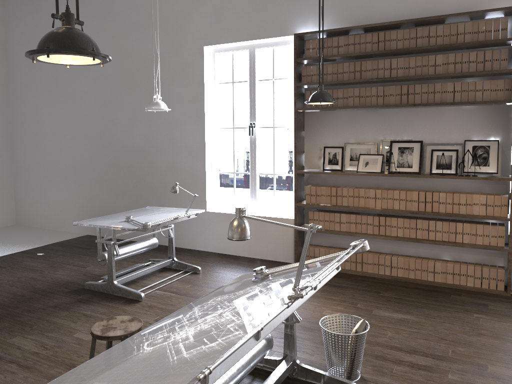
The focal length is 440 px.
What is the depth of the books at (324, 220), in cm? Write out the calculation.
Opposite edges: (324, 211), (324, 229)
Real span ≈ 22.9 cm
Apparent span = 229 - 211 = 18 px
Distance from the camera = focal length · real span / apparent span = 440 · 22.9 / 18 = 559.8 cm
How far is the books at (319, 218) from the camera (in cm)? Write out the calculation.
Opposite edges: (317, 211), (317, 224)
Real span ≈ 17.7 cm
Apparent span = 224 - 211 = 13 px
Distance from the camera = focal length · real span / apparent span = 440 · 17.7 / 13 = 599.1 cm
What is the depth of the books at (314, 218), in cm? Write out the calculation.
Opposite edges: (316, 210), (316, 224)
Real span ≈ 18.6 cm
Apparent span = 224 - 210 = 14 px
Distance from the camera = focal length · real span / apparent span = 440 · 18.6 / 14 = 584.6 cm
